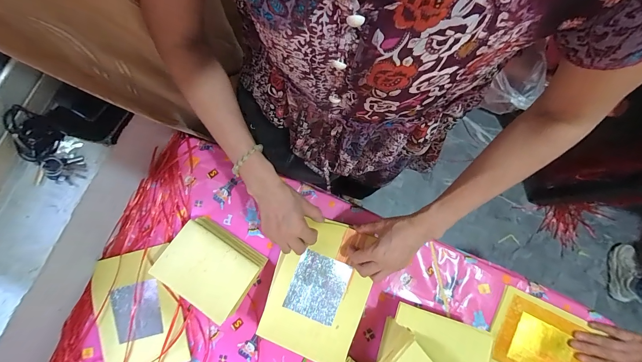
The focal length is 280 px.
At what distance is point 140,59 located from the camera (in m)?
0.400

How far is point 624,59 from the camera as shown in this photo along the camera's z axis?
20.7 centimetres

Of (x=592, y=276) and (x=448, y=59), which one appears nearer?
(x=448, y=59)

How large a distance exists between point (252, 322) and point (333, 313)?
184mm

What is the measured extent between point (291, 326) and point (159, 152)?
454 millimetres

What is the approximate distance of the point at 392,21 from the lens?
19.4 centimetres

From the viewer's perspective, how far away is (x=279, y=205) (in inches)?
16.78

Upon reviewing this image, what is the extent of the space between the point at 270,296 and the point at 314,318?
0.284 ft

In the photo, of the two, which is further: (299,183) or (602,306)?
(602,306)

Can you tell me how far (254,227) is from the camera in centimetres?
59.9

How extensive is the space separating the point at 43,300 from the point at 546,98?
2.735 feet

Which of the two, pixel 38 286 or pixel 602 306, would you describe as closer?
pixel 38 286

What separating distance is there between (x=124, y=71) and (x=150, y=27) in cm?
11.4

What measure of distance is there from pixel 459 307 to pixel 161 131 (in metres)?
0.706

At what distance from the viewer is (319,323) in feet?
1.629

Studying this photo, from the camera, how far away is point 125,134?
0.509m

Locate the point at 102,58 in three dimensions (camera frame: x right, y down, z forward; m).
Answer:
(-0.279, -0.157, 0.362)

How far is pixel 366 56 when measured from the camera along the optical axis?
0.725ft

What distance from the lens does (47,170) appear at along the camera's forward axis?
18.65 inches

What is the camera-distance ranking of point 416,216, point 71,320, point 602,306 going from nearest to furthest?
point 416,216 → point 71,320 → point 602,306

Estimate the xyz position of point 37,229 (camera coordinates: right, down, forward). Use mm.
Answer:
(-485, 82, 484)

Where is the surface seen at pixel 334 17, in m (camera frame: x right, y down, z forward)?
(0.010, -0.122, 0.212)

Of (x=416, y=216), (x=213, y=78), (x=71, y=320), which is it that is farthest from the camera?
(x=71, y=320)
